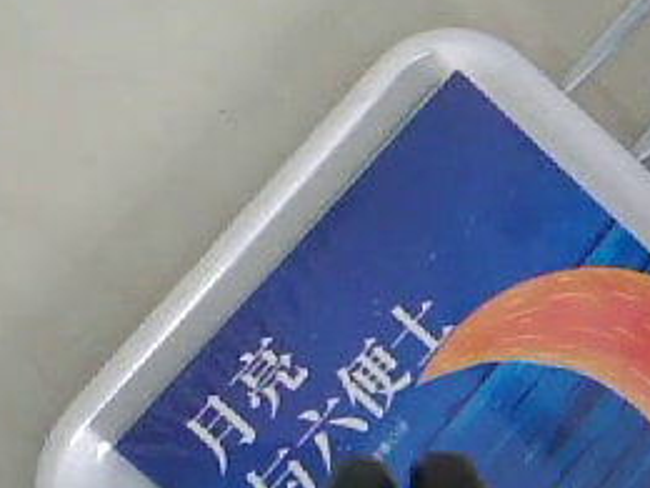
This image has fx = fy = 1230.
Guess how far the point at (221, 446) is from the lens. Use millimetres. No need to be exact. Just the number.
350
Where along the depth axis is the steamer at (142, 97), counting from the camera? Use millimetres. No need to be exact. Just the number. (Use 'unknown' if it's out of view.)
unknown
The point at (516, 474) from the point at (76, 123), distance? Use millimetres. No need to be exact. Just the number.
163
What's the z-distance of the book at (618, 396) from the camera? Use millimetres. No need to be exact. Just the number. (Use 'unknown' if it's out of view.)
365
